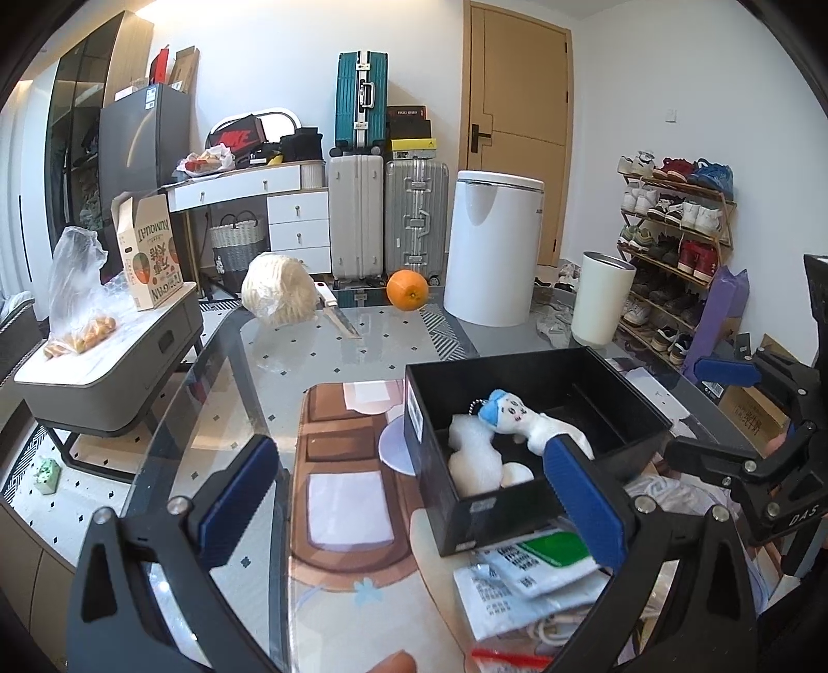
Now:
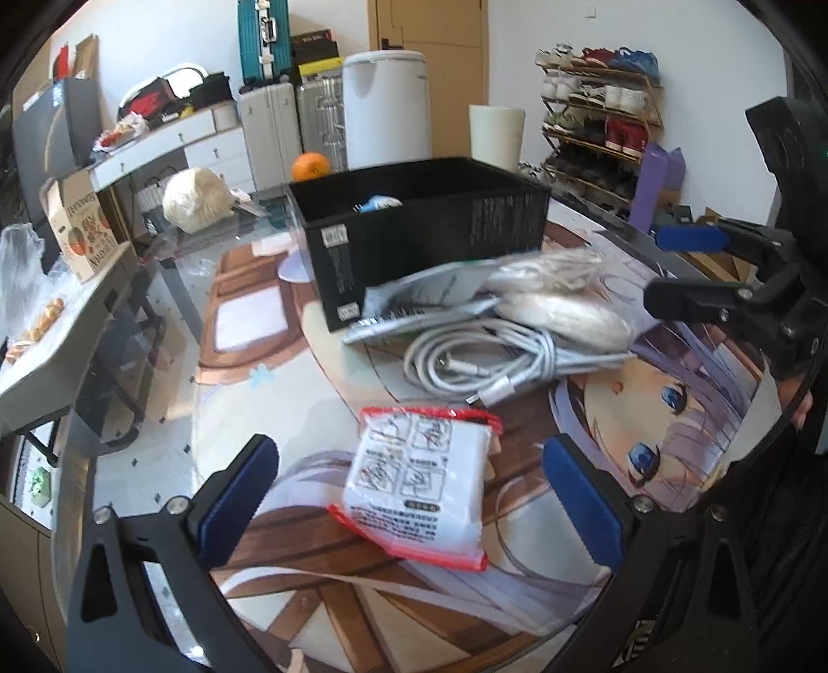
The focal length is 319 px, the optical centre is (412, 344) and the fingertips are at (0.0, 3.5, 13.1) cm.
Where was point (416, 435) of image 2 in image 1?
out of view
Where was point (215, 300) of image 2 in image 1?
[303, 463]
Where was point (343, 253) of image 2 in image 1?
[482, 515]
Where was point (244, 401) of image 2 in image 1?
[349, 616]
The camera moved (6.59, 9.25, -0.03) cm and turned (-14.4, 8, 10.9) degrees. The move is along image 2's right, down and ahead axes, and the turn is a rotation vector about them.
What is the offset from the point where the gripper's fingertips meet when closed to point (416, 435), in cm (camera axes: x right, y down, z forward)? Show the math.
In image 1: out of view, so can't triangulate
Depth by eye ≈ 12.0 cm
Right of the camera = (x - centre x) × depth / focal length = (416 - 412) × 12.0 / 319 = 0.2 cm
Down from the camera = (y - centre y) × depth / focal length = (435 - 344) × 12.0 / 319 = 3.4 cm
From the fingertips = (right, down, depth) - fingertips = (0.2, 3.4, 12.0) - (0.0, 3.5, 13.1) = (0.2, -0.1, -1.1) cm
If I closed now, would that point be between the fingertips? yes
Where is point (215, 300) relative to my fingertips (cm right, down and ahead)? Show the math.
In image 1: (303, 463)
Lens distortion: too large to triangulate
Depth by eye ≈ 23.5 cm
Right of the camera ≈ -17.0 cm
Down from the camera ≈ -3.8 cm
From the fingertips = (right, down, depth) - fingertips = (-17.0, -3.8, 23.5) - (0.0, 3.5, 13.1) = (-17.0, -7.3, 10.4) cm
If I closed now, would that point be between the fingertips? no
